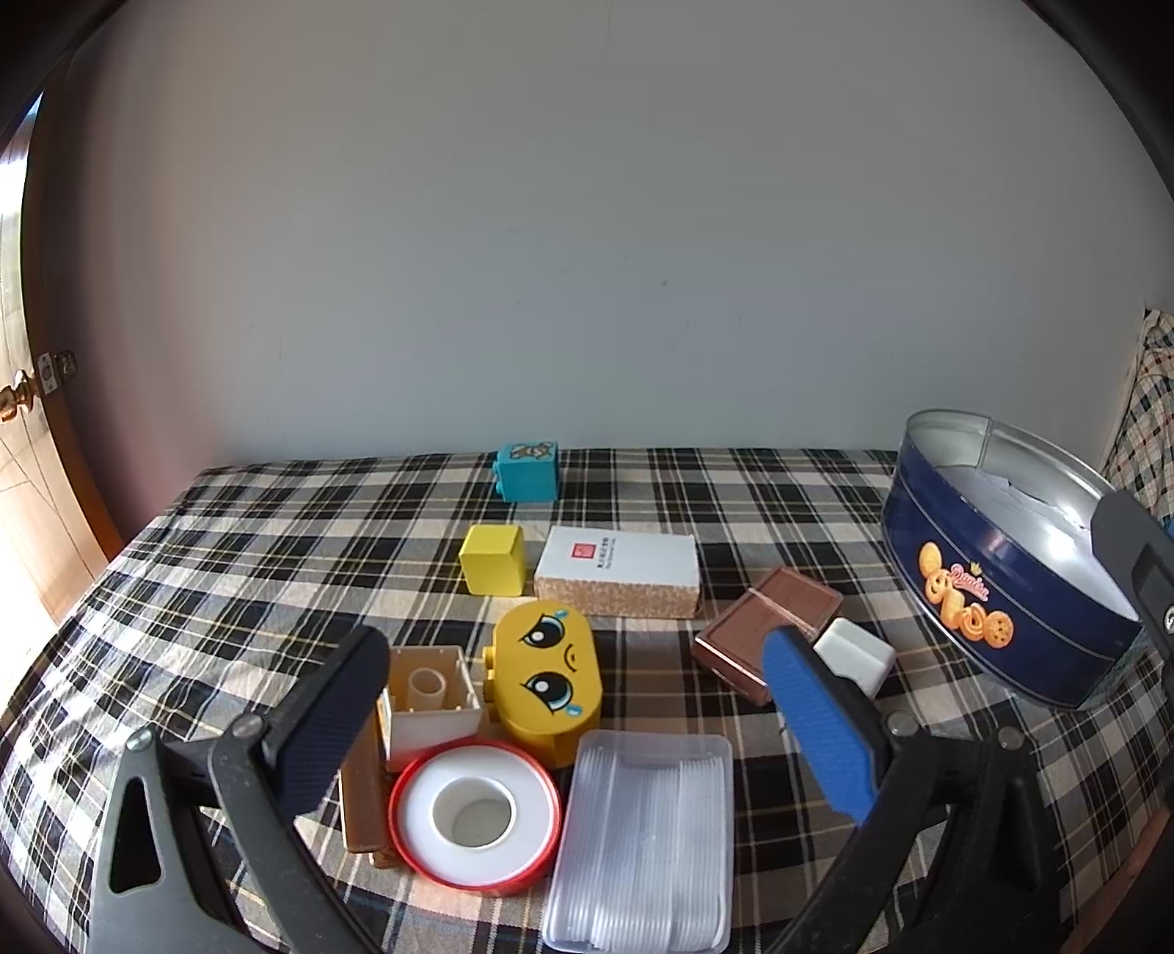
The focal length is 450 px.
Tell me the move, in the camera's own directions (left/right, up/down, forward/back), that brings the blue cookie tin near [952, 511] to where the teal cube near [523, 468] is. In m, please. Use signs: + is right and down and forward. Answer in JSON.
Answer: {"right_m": -0.23, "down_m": -0.03, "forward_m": 0.12}
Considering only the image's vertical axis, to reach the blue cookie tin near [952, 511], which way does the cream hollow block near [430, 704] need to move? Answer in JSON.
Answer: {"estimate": "up"}
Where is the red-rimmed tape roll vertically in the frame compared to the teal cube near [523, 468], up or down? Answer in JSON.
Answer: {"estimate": "down"}
